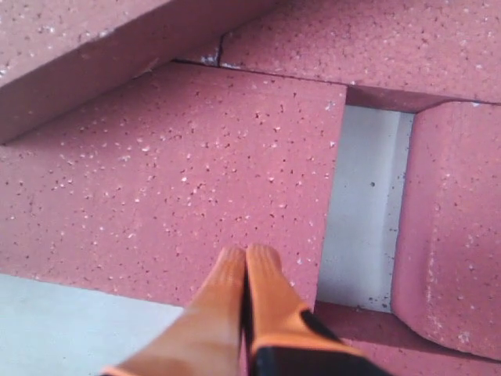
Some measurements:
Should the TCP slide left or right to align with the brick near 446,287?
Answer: Right.
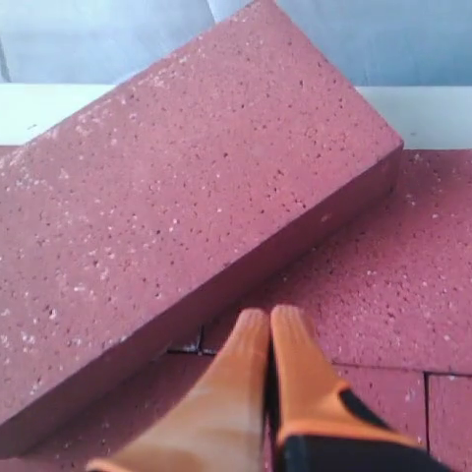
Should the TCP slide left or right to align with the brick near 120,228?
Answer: Left.
